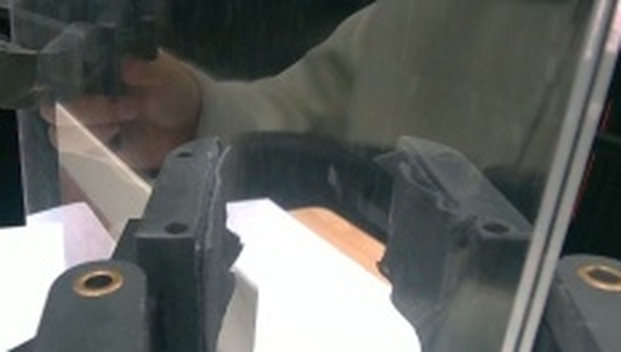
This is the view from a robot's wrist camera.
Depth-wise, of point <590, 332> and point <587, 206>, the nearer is point <590, 332>.
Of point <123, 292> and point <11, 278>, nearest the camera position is point <123, 292>.
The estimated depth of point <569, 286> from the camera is 7.0cm.
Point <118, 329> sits 5.9cm from the camera.
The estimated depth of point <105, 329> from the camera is 5.9cm.
